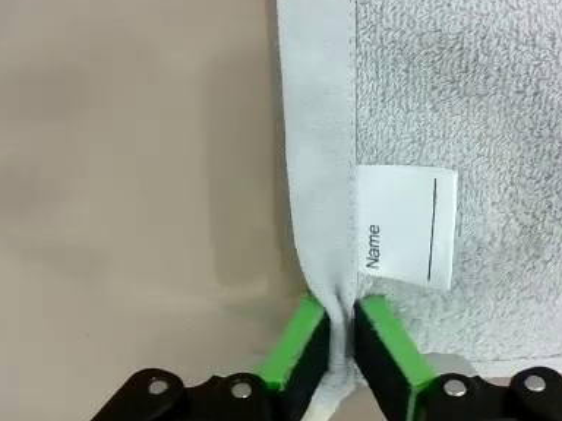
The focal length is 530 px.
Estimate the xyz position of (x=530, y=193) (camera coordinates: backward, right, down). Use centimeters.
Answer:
(-13.2, 6.7, -0.4)

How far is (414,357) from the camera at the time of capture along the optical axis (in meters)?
0.113

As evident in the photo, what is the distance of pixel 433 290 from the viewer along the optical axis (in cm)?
14.6

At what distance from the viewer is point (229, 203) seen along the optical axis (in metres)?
0.141

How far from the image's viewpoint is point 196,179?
5.45 inches

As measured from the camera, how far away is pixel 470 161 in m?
0.130

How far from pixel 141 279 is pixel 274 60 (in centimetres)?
7.5

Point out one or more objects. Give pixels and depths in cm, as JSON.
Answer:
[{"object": "towel", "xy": [558, 19], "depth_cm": 11.3}]

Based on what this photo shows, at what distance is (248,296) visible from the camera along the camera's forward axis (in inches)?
5.97

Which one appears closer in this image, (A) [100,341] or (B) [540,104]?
(B) [540,104]

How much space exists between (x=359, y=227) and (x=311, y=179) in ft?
0.061

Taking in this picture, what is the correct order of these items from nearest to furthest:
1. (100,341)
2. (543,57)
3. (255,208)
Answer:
(543,57) → (255,208) → (100,341)

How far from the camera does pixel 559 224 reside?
13.5 centimetres

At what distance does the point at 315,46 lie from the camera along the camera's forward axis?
0.122 meters

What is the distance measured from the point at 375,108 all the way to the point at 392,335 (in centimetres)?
5.5

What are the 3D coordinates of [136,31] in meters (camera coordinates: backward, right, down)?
(-0.124, -0.036, -0.044)

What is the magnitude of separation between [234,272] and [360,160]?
4.8 cm

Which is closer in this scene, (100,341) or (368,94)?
(368,94)
